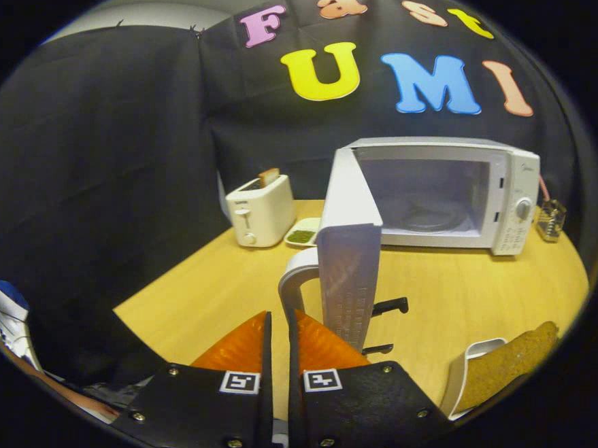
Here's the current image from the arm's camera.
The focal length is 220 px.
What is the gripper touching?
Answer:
The gripper seems to be at the white handle of the open microwave door.
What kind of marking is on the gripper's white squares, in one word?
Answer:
Fiducial
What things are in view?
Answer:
A microwave, a toaster with bread, a dish of something green, a white container with something brown, a small metal wire object, colorful letters, a black curtain and a wooden table are in view.
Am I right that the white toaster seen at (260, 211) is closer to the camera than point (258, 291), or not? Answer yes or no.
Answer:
no
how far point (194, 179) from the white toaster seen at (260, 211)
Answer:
The distance of point (194, 179) from the white toaster seen at (260, 211) is about 53.9 centimeters.
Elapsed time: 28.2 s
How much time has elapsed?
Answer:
28.2 seconds
